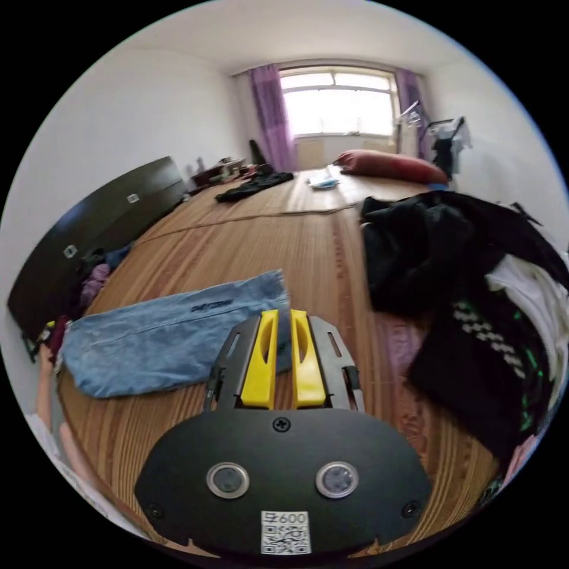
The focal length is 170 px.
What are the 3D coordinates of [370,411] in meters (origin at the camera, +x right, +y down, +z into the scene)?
(0.126, 0.167, 0.183)

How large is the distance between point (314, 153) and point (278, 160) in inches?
33.86

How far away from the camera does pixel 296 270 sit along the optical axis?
0.423 metres

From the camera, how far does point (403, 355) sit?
0.216 m

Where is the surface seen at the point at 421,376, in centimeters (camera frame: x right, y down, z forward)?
(20.0, 11.9, 17.2)

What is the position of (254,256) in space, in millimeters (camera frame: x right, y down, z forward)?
(-82, -108, 501)

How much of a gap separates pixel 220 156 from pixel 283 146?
161.0 cm

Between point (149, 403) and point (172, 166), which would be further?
point (172, 166)

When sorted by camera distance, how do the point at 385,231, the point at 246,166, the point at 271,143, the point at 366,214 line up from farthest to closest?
the point at 271,143, the point at 246,166, the point at 366,214, the point at 385,231

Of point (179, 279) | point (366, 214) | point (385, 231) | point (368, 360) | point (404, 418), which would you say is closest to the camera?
point (404, 418)

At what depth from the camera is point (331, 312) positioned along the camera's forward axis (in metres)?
0.319

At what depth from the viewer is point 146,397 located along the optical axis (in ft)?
0.862

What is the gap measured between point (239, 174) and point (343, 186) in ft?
6.703

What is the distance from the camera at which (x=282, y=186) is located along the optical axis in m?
1.035

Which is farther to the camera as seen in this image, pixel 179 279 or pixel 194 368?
pixel 179 279

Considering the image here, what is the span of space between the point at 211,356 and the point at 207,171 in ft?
8.340

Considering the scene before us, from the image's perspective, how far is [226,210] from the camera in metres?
0.879

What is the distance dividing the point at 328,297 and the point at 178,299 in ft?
1.309

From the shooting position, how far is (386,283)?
26.9 centimetres

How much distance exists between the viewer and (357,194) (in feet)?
2.112

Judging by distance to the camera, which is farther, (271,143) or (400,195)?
(271,143)

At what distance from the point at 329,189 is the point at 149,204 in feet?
5.965

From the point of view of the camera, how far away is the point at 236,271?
473mm
